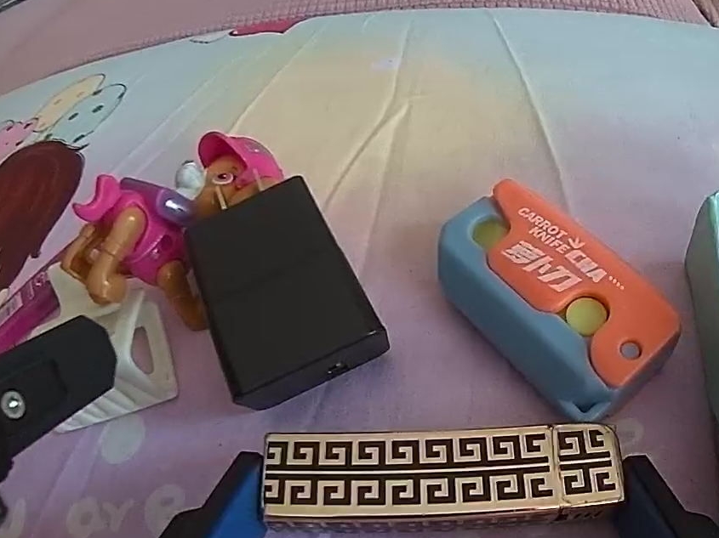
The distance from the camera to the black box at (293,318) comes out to 4.9 inches.
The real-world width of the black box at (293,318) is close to 1.5 inches.
